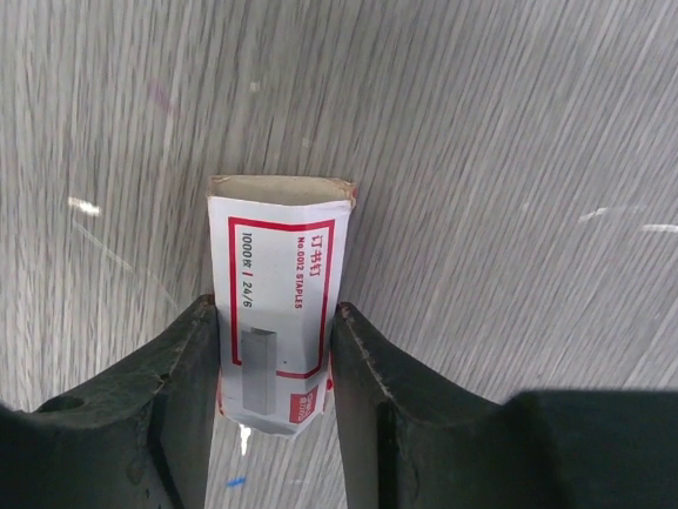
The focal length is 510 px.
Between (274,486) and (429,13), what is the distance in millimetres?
163

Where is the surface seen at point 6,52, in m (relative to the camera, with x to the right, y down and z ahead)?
(-0.075, -0.046, 0.107)

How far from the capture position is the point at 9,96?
11.1cm

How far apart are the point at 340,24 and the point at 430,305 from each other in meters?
0.086

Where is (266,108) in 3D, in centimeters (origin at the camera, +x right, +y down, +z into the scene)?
(-1.8, -3.6, 12.5)

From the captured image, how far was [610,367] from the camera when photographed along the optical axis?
0.189 m

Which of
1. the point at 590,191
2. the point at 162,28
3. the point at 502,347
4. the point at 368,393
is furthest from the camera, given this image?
the point at 502,347

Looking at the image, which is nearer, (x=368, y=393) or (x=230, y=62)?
(x=368, y=393)

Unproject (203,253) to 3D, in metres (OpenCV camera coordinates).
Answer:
(-0.038, 0.000, 0.139)

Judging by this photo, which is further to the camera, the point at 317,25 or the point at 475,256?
the point at 475,256

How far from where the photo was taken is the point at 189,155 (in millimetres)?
126

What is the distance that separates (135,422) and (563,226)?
0.137 m

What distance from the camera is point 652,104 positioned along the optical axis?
0.145 meters

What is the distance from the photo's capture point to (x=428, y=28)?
0.124m

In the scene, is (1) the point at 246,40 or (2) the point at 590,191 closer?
(1) the point at 246,40

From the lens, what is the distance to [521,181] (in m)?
0.148

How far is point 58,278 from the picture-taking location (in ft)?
0.439

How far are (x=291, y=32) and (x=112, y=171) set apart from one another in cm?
5.6

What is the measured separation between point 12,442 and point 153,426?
0.103ft

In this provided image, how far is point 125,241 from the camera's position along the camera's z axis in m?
0.133

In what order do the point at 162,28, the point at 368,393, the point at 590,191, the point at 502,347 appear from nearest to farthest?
the point at 368,393
the point at 162,28
the point at 590,191
the point at 502,347

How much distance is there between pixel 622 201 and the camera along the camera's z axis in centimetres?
15.8

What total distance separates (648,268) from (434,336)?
7.1cm
